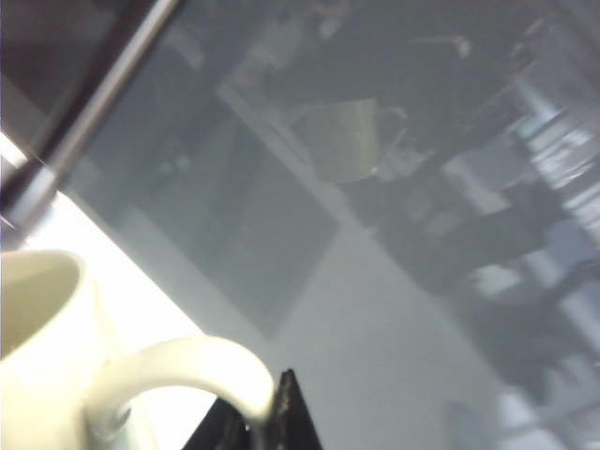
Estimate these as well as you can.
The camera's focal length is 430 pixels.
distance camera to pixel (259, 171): 32.1 cm
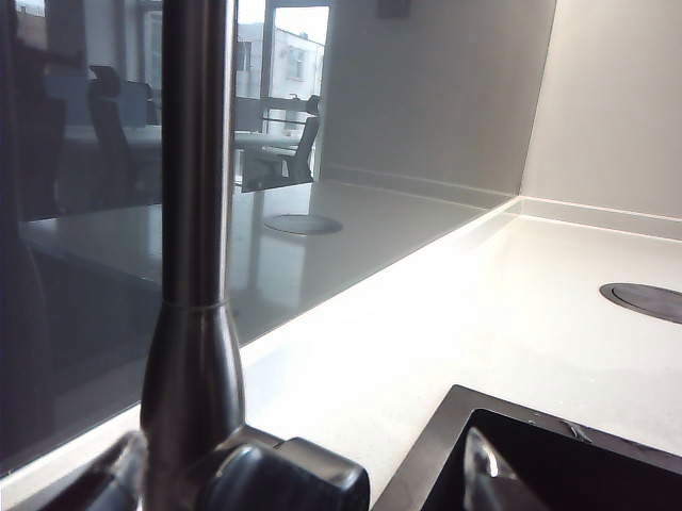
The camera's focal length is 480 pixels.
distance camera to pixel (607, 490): 34.4 cm
